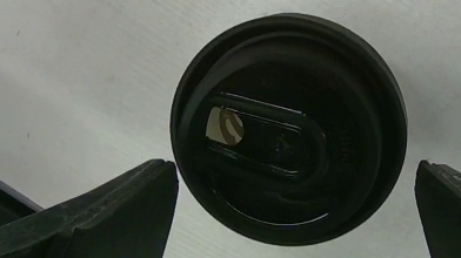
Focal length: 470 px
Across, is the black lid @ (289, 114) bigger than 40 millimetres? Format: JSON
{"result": true}
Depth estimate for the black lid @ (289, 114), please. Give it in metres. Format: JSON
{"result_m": 0.15}
